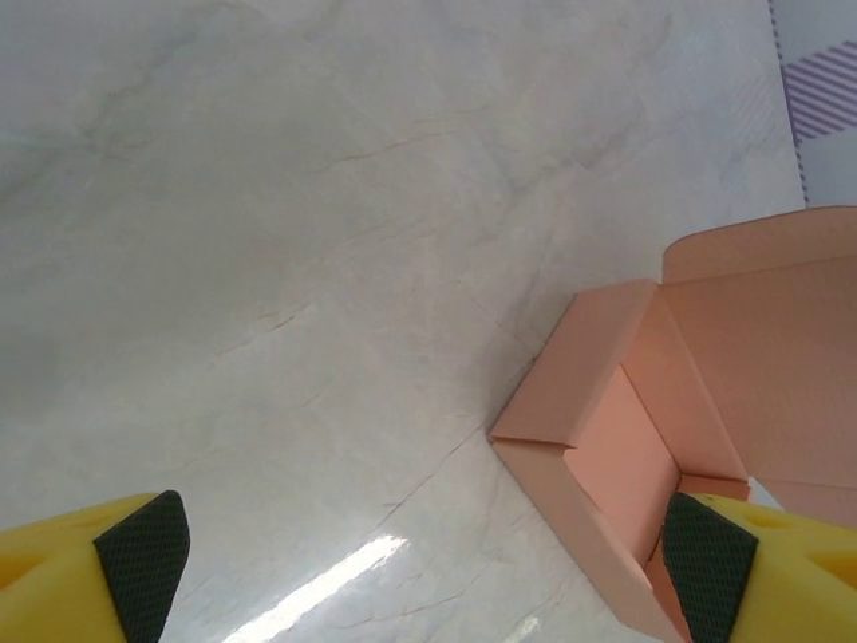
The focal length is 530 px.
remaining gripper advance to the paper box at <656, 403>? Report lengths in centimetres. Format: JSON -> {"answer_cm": 18.1}
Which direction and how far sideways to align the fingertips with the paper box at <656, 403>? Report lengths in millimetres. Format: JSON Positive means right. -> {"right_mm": 135}
